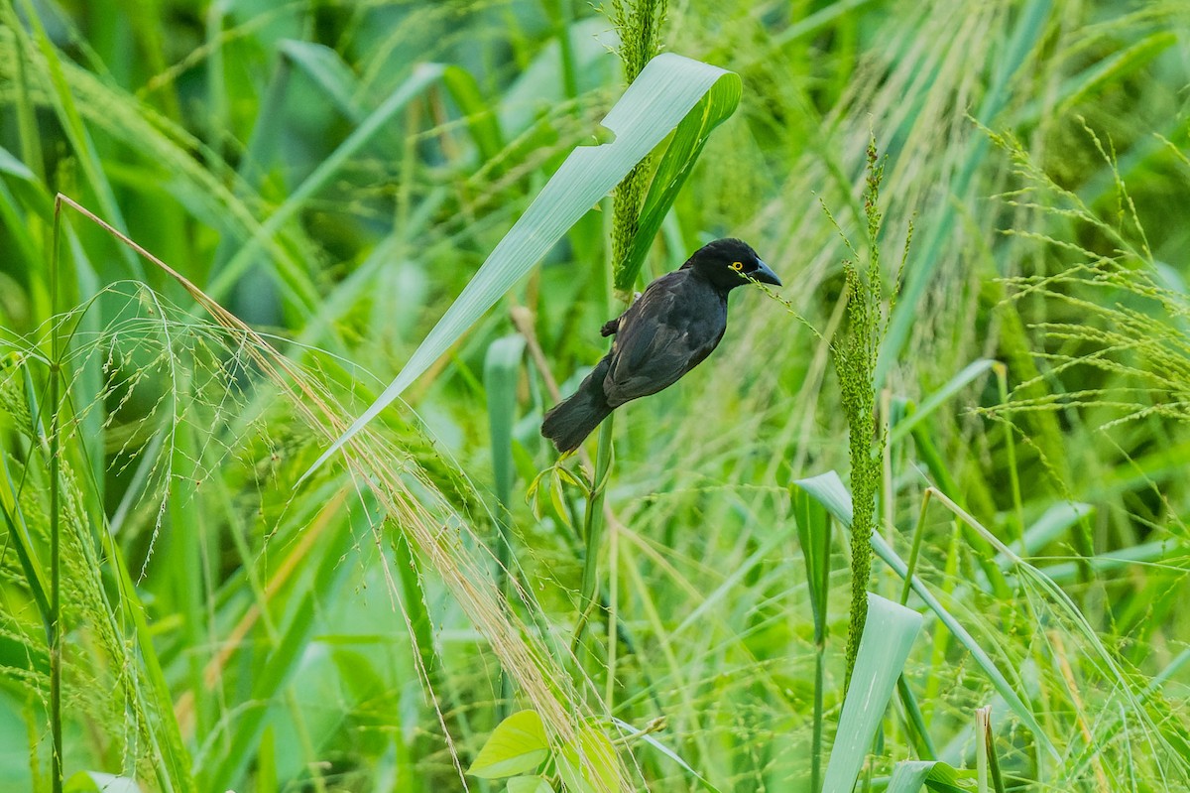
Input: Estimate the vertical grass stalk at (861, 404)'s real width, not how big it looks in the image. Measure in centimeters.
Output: I'd put it at 1.8 cm.
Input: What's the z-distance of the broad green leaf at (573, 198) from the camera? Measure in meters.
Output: That's 0.866 m.
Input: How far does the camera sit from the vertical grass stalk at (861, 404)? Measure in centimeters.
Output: The vertical grass stalk at (861, 404) sits about 88.2 cm away.
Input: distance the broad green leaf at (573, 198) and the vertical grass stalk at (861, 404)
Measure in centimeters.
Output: Around 18.9 cm, point to point.
